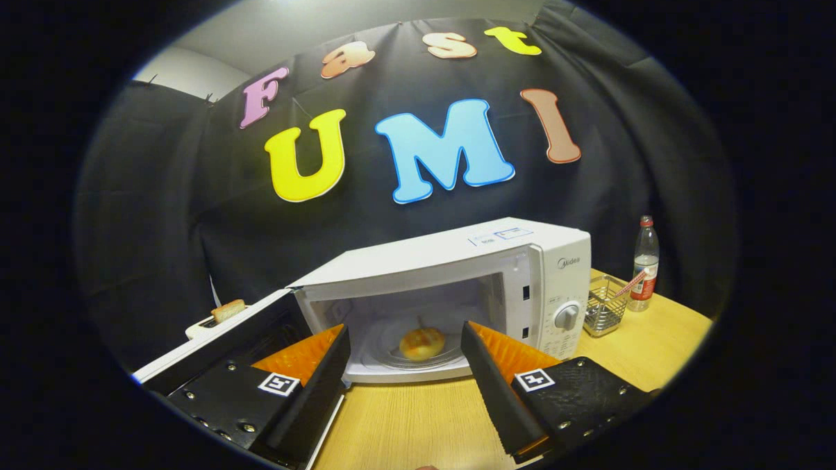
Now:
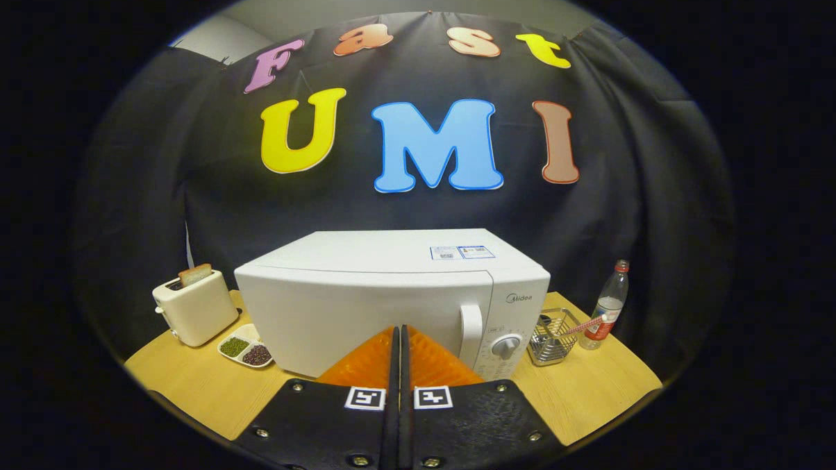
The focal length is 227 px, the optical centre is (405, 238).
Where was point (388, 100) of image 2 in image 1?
[388, 113]
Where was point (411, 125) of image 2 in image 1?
[416, 134]
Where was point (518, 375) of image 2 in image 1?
[581, 349]
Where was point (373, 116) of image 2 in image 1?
[378, 131]
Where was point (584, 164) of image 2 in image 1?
[582, 139]
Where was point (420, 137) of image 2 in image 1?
[427, 143]
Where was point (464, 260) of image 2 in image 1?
[506, 240]
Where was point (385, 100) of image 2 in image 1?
[385, 114]
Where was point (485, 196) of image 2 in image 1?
[501, 188]
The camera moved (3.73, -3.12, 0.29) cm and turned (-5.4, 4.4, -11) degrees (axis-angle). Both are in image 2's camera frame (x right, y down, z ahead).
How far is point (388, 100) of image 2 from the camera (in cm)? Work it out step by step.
Match in image 1: (388, 113)
Lens distortion: too large to triangulate
Depth ~ 54.4 cm
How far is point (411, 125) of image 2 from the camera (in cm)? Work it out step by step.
Match in image 1: (416, 134)
Lens distortion: too large to triangulate
Depth ~ 55.5 cm
